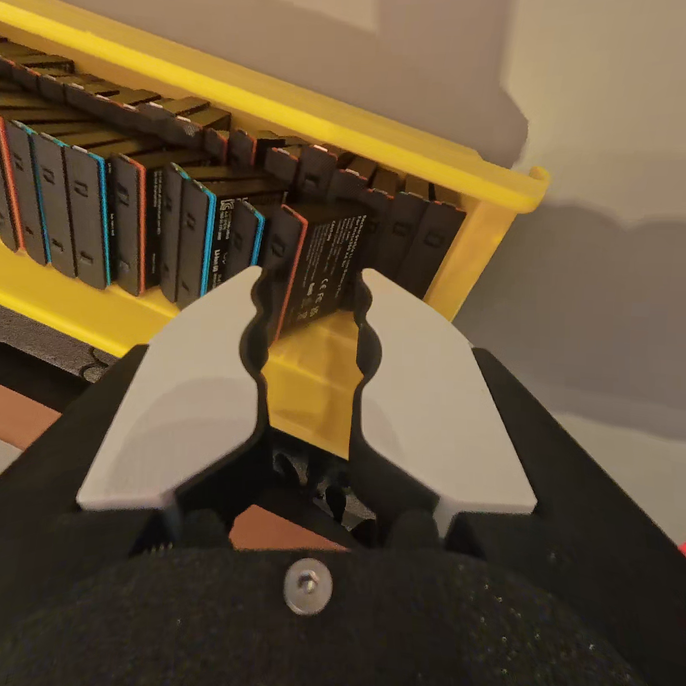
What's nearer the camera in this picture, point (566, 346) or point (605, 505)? It's point (605, 505).
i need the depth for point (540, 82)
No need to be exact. It's roughly 16 cm from the lens.
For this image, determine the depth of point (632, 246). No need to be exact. Its depth is about 18 cm.
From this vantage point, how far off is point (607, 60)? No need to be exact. About 15 cm.
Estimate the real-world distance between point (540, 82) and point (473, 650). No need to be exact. I get 18 cm.
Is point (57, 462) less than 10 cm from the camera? Yep
